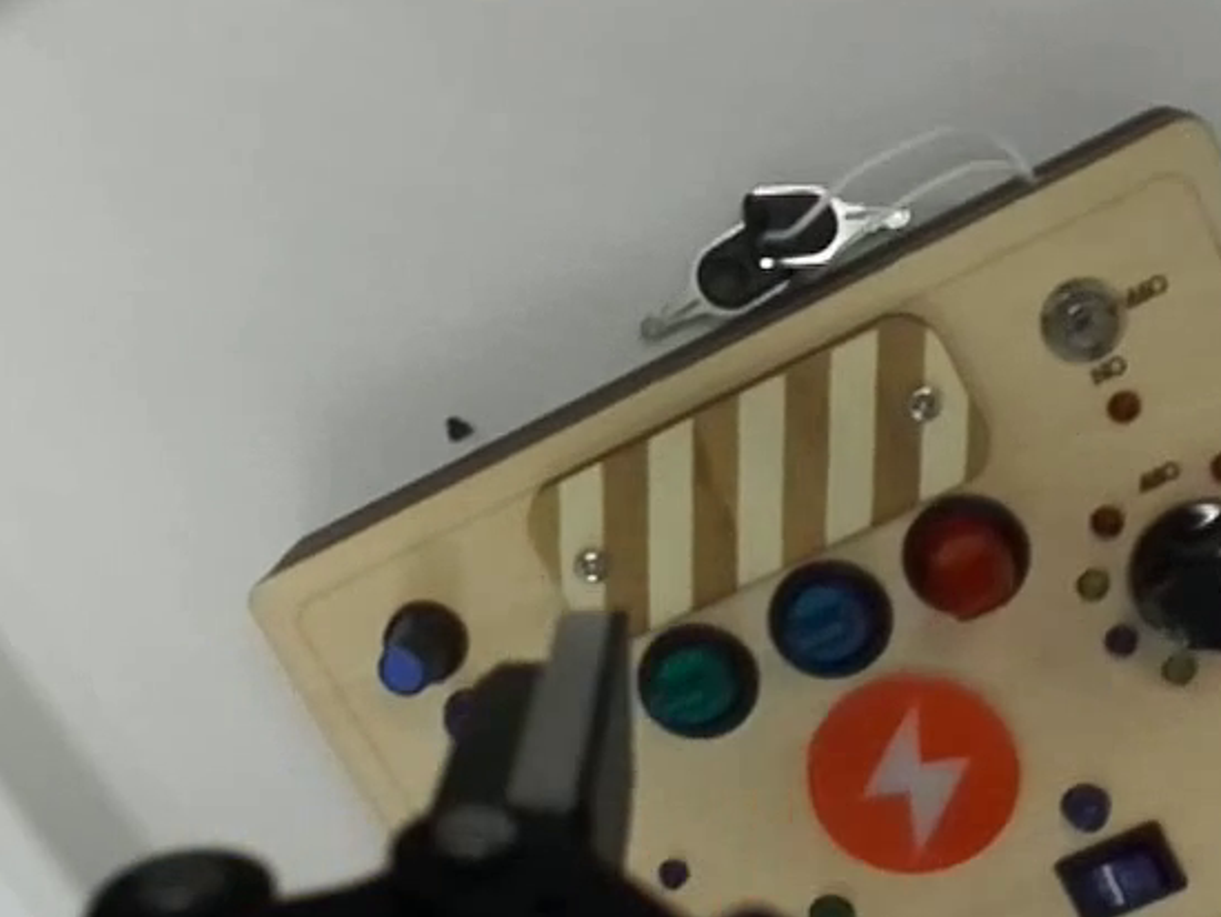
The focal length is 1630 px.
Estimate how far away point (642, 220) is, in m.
0.32
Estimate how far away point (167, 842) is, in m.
0.36
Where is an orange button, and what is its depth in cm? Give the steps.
Pixel: (909, 749)
Opposite edges: (809, 774), (1020, 774)
Apparent span = 1020 − 809 = 211 px
Actual span ≈ 3.9 cm
Distance from the camera = focal length × actual span ÷ apparent span = 1630 × 3.9 ÷ 211 = 30.1 cm
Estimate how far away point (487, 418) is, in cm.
32.8
